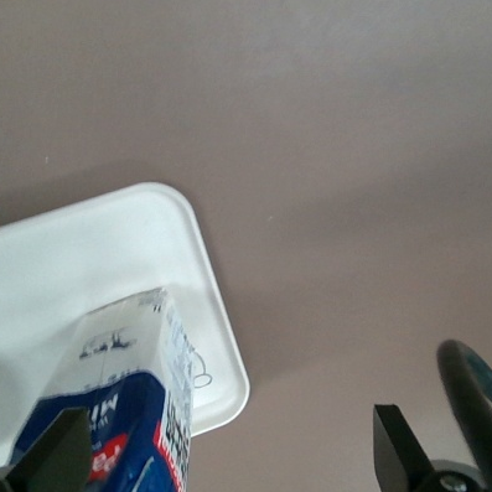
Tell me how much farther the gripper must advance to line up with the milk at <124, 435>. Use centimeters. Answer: 3 cm
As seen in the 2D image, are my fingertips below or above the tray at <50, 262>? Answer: below
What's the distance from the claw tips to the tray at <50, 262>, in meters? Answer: 0.25 m
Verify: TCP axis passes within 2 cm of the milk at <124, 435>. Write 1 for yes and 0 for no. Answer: 0
